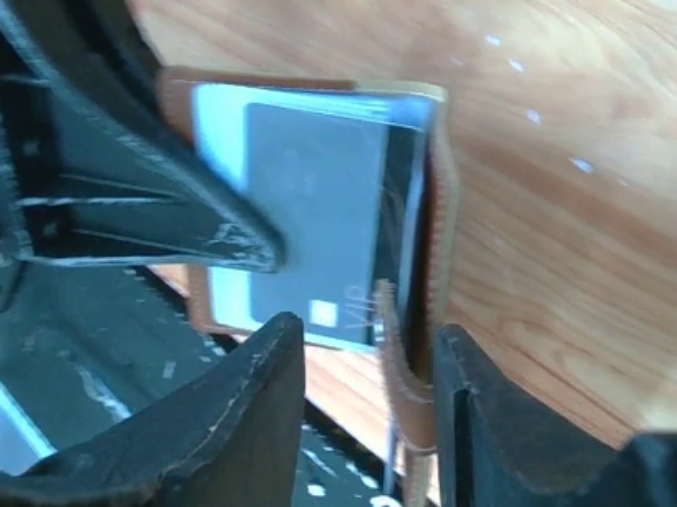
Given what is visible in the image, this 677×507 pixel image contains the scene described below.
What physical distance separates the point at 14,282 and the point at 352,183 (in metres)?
0.307

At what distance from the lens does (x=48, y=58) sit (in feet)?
0.636

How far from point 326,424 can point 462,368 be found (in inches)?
8.16

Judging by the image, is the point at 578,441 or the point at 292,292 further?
the point at 292,292

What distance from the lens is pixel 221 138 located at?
8.57 inches

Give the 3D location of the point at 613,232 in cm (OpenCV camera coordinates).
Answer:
(9.3, -0.7, 23.4)

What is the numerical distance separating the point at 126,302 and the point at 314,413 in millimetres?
135

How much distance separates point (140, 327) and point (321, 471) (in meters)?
0.133

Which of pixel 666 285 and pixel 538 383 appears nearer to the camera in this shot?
pixel 666 285

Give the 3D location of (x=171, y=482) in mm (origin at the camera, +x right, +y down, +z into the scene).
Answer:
(-15, 21, 67)

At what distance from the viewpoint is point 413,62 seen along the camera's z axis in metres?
0.286

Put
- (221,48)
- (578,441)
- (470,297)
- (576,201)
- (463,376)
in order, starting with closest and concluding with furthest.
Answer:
(578,441) < (463,376) < (576,201) < (470,297) < (221,48)

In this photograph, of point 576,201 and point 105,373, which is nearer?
point 576,201

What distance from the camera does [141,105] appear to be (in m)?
0.220

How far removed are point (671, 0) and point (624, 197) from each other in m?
0.067

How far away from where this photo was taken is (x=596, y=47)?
240 mm

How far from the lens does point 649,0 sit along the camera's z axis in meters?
0.229

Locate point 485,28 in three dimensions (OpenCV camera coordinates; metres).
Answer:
(0.056, -0.086, 0.267)

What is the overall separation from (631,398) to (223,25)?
25.5cm

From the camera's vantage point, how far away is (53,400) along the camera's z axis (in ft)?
1.365

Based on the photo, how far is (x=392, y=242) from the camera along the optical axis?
0.222 meters

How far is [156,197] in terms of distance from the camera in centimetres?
22.4

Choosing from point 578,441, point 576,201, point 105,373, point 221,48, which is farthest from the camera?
point 105,373
